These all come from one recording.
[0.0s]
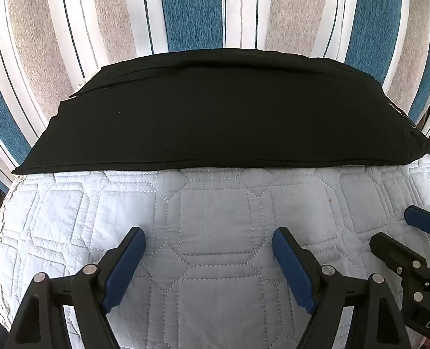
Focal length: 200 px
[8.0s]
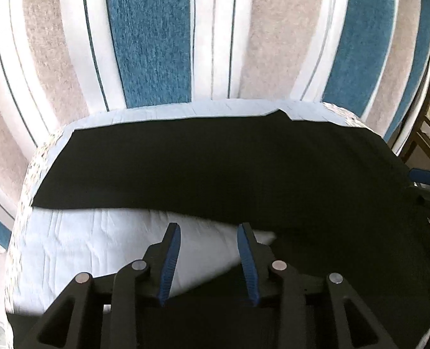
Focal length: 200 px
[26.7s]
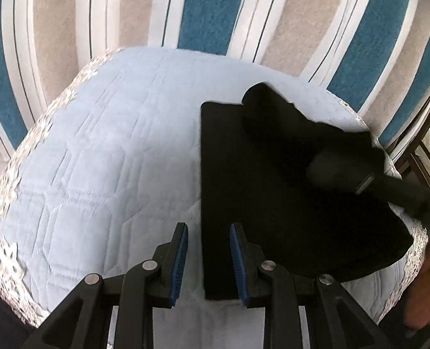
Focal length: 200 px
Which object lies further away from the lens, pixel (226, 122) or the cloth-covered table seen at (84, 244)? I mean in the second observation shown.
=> Pixel (226, 122)
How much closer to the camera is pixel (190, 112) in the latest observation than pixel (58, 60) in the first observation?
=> 3.9 in
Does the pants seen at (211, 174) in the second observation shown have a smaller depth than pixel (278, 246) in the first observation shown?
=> No
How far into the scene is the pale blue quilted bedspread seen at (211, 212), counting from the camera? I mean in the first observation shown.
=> 5.0 in
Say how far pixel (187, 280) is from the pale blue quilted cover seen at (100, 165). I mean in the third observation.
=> 4.9 in
